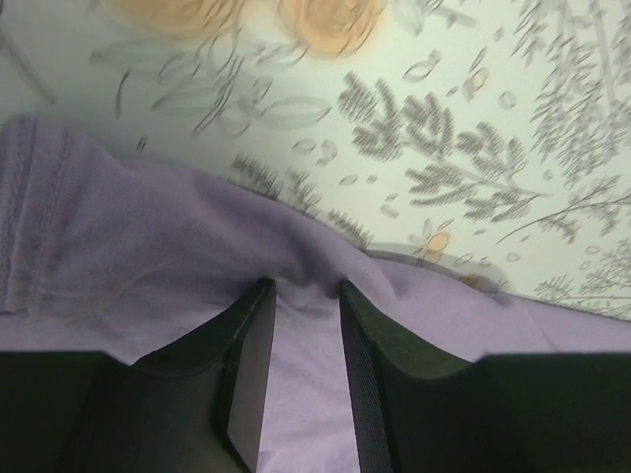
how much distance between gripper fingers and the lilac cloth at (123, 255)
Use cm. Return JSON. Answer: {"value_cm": 6.5}
